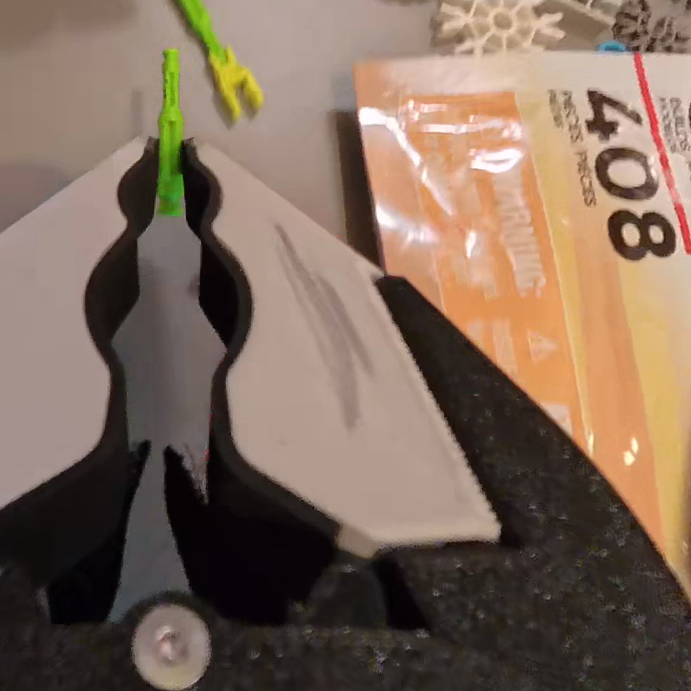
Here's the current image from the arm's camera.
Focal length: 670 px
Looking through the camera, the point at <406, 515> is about 0.073 meters away.
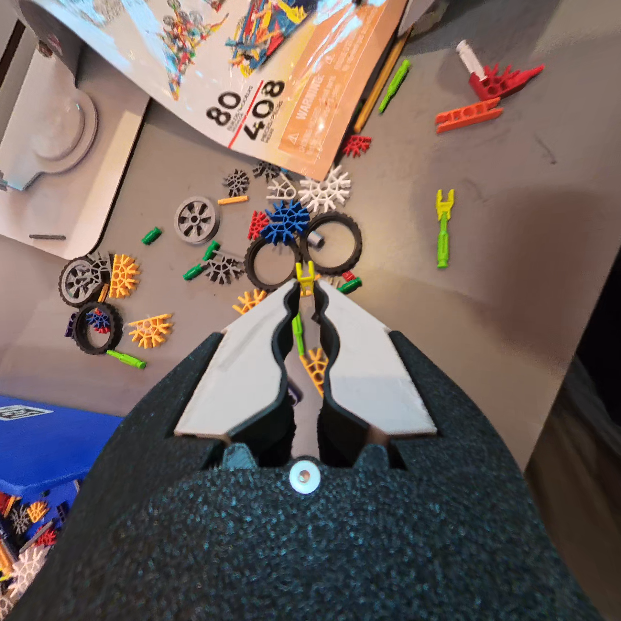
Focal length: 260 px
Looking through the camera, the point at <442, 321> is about 0.168 meters away.
